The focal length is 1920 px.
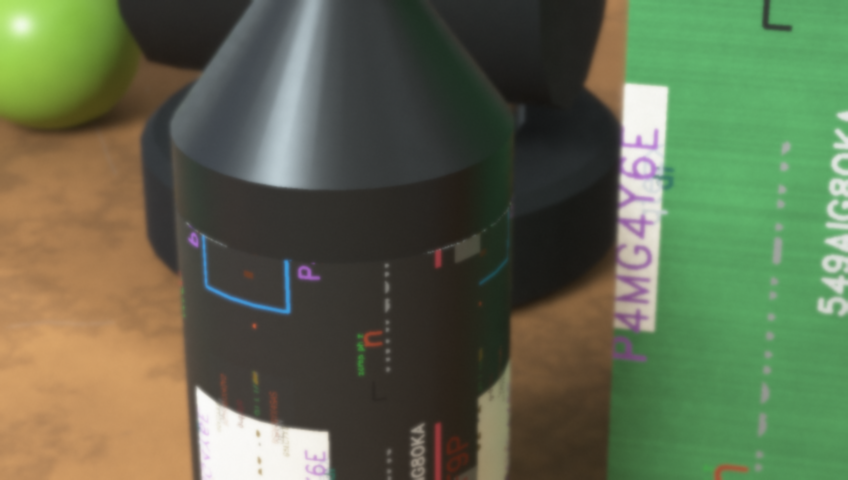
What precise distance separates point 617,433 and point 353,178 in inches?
4.25

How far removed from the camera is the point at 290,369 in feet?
1.22

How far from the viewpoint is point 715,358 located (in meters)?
0.41

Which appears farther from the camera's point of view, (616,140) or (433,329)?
(616,140)

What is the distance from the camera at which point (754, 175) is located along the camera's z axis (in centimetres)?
39.5

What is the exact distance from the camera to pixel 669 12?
38.4 cm

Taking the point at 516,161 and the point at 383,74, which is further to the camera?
the point at 516,161

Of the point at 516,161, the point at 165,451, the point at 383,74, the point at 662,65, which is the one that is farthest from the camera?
the point at 516,161

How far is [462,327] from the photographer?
0.38 metres

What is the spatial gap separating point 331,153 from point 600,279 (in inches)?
8.37

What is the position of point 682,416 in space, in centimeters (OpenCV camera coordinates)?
(5.7, 3.9, 42.2)

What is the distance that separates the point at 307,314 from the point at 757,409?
0.11 m

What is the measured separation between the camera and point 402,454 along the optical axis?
0.38m

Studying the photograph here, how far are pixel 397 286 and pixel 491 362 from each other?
1.36 inches

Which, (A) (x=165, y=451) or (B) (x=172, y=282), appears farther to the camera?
(B) (x=172, y=282)

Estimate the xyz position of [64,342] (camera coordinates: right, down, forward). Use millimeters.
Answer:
(-97, 28, 521)

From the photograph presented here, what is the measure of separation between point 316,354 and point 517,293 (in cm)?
16.9

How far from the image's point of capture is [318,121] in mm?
355

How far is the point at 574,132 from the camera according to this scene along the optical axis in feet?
1.85

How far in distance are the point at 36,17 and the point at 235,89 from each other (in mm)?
278

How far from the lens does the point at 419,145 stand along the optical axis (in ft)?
1.18

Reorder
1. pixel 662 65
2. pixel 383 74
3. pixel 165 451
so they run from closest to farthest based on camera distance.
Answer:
pixel 383 74 → pixel 662 65 → pixel 165 451

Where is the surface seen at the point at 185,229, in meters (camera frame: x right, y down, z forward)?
(-0.047, -0.002, 0.378)
